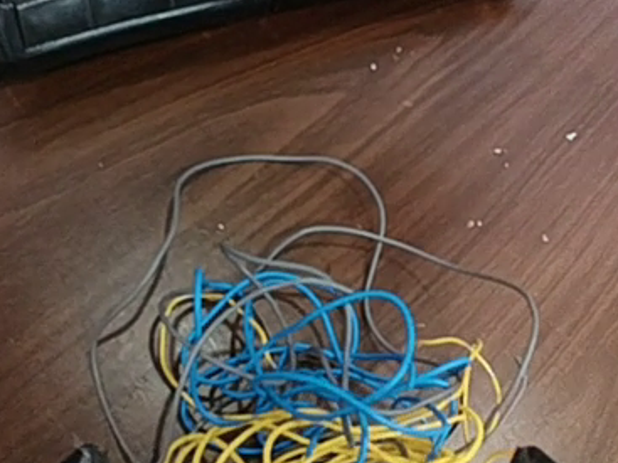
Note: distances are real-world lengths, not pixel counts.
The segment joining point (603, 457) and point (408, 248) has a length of 0.134 m.
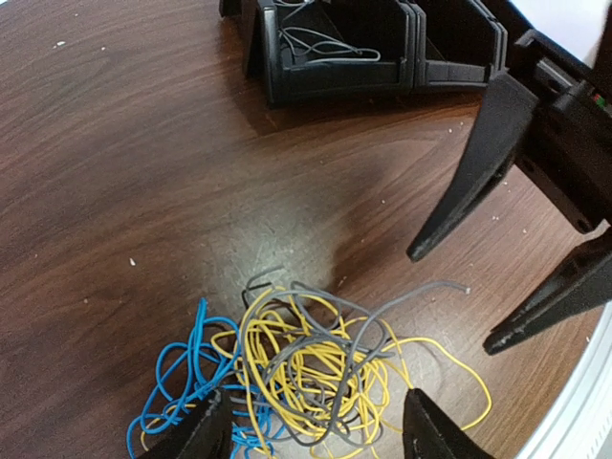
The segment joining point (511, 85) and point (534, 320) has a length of 0.083 m.
